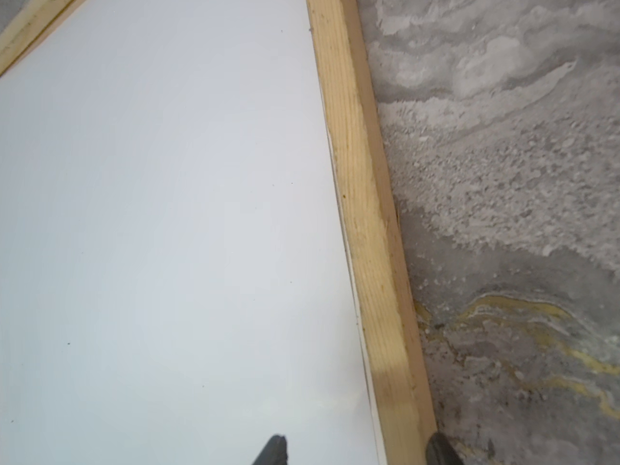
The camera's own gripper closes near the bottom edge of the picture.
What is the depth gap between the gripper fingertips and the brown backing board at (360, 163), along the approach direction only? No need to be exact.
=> 0.06 m.
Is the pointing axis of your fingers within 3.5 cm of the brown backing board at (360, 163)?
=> No.
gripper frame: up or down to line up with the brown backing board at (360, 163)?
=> Up.
